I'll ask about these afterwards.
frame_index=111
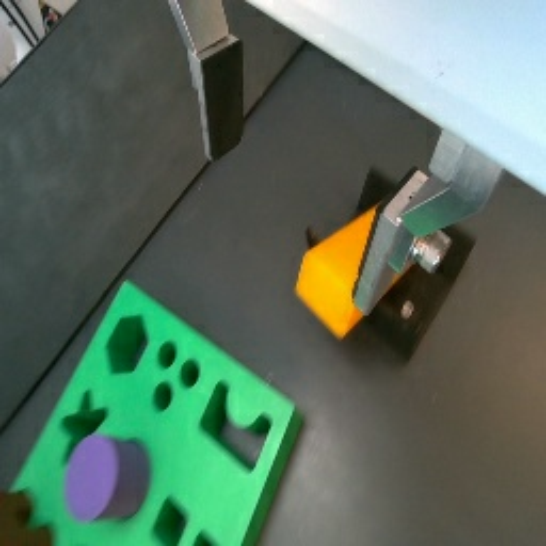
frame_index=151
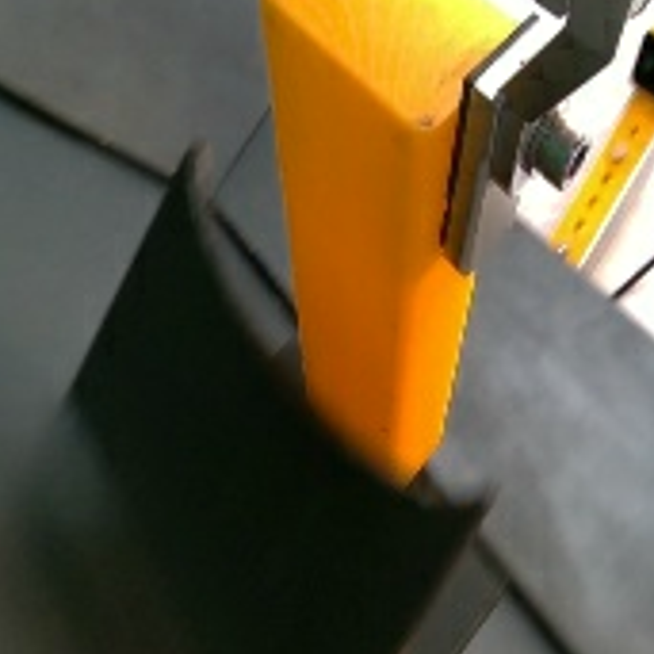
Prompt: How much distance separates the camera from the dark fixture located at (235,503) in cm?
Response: 16.2 cm

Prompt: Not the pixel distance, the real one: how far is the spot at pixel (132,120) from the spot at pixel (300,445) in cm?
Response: 32.6 cm

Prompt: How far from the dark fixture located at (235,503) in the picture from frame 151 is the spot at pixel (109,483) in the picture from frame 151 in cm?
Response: 4.6 cm

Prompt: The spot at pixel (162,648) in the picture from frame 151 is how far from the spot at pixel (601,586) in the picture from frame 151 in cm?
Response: 27.2 cm

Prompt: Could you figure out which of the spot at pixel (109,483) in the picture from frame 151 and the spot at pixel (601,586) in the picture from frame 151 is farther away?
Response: the spot at pixel (601,586) in the picture from frame 151

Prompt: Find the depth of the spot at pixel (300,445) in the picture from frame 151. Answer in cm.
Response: 15.3 cm

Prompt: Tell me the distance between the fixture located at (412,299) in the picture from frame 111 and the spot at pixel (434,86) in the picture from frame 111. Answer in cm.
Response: 30.1 cm

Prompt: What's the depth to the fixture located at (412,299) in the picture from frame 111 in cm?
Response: 34.2 cm

